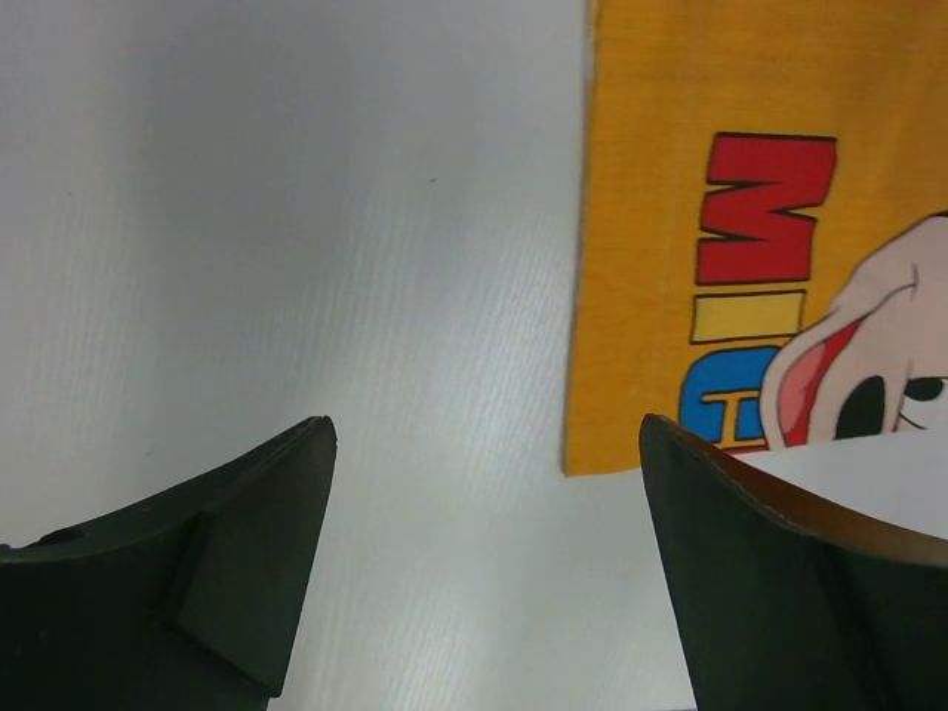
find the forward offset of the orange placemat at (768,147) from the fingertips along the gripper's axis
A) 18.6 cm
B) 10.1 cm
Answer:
A
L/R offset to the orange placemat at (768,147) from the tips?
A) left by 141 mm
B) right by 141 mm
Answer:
B
